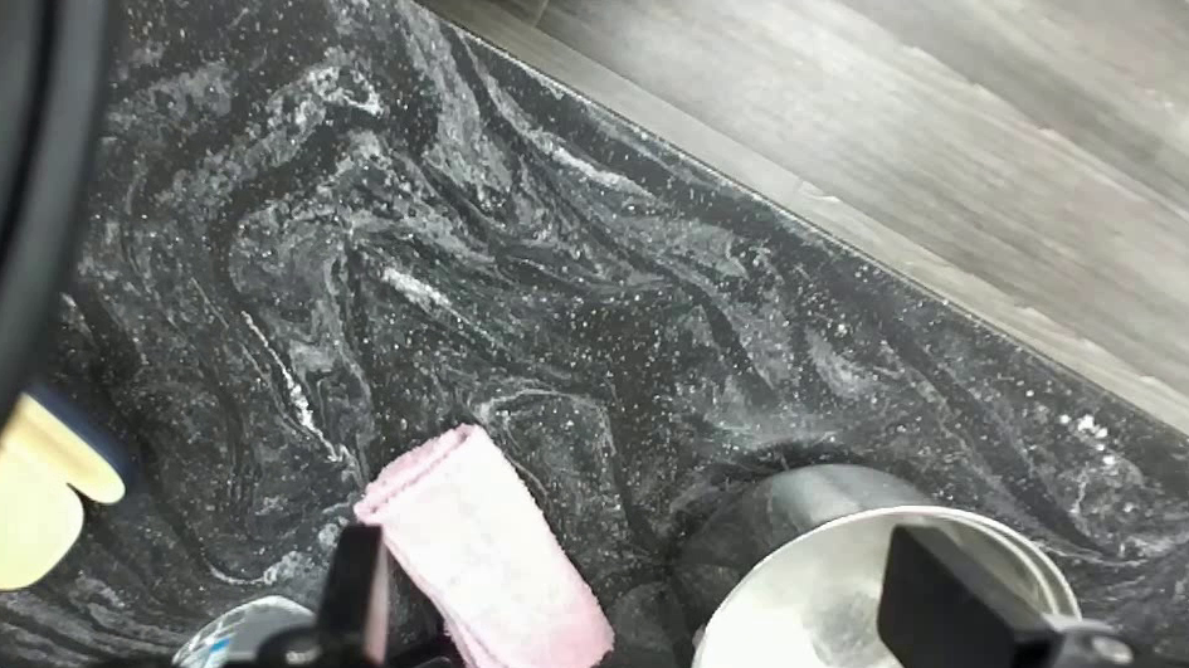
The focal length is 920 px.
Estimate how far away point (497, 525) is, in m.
0.473
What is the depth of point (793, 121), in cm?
141.7
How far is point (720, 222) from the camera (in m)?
0.450
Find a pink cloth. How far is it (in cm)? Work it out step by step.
Location: (469, 539)
Edge pixels: (435, 605), (547, 525)
Size in pixels = sqrt((547 - 435)^2 + (605 - 525)^2) = 138 px
Real size ≈ 7.2 cm
Distance from the camera = focal length * real size / size in pixels = 920 * 7.2 / 138 = 48.0 cm
